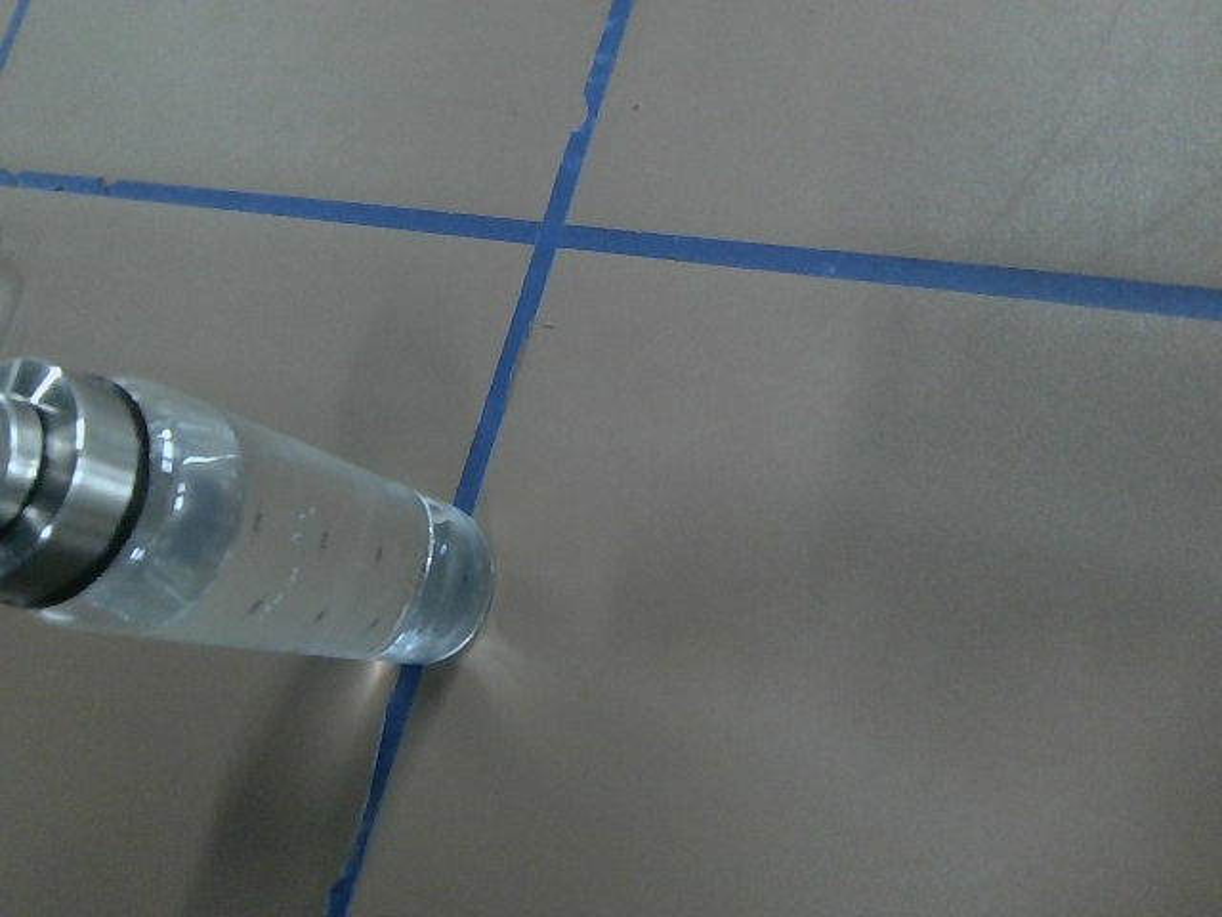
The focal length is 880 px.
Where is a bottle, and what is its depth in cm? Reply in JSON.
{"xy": [163, 516], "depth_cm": 19.5}
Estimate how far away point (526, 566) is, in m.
0.32
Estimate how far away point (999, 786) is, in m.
0.25
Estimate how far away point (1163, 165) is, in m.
0.28
